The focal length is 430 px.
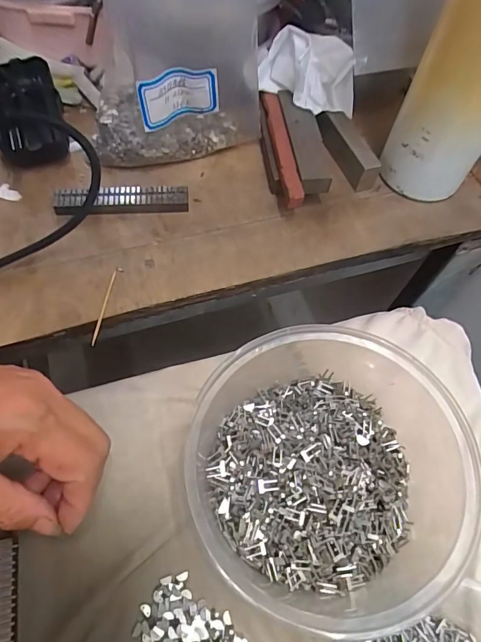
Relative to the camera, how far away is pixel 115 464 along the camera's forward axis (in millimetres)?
262

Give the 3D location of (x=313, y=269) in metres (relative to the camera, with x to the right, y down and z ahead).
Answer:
(0.054, -0.038, 0.317)

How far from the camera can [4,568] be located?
0.224 meters

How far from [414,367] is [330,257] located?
0.388 ft

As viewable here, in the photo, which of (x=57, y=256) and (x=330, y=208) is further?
(x=330, y=208)

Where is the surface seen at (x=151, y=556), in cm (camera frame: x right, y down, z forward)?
(-4.9, 13.1, 23.8)

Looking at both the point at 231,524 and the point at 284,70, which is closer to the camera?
the point at 231,524

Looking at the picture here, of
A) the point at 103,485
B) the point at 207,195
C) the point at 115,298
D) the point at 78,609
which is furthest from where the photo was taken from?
the point at 207,195

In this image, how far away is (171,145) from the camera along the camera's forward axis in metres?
0.343

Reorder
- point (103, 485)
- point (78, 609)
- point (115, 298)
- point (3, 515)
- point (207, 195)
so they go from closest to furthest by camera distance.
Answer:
point (3, 515) < point (78, 609) < point (103, 485) < point (115, 298) < point (207, 195)

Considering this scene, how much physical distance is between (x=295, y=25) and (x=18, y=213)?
0.255 meters

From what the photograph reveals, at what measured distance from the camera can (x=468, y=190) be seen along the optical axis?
357 millimetres

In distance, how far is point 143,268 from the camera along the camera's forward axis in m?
0.303

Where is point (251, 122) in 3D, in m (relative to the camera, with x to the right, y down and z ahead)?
(0.010, -0.169, 0.365)

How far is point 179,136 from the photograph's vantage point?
0.345m

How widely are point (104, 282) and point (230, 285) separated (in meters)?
0.087

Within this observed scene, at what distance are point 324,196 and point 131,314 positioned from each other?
0.180m

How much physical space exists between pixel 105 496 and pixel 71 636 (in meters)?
0.068

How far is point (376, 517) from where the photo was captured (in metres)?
0.223

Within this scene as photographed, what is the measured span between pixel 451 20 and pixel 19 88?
1.096ft

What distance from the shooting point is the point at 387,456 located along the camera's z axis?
24.3cm

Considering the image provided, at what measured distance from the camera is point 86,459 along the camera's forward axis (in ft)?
0.659

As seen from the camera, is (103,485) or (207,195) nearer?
(103,485)
